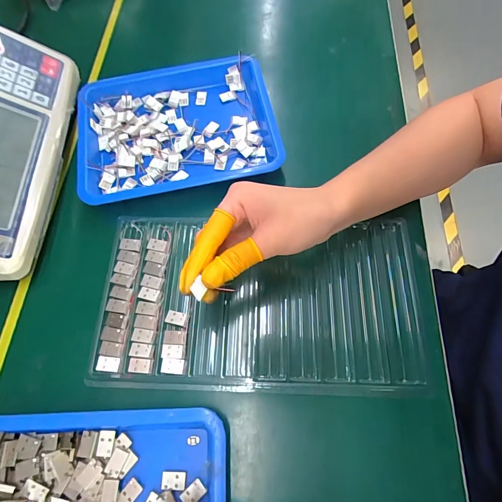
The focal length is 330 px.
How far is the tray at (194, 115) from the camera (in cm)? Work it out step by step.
Endpoints: (76, 147), (273, 110)
Real size ≈ 22.5 cm
Size in the image = sqrt((273 - 76)^2 + (147 - 110)^2) = 200 px
Depth = focal length * real size / size in the image = 330 * 22.5 / 200 = 37.1 cm
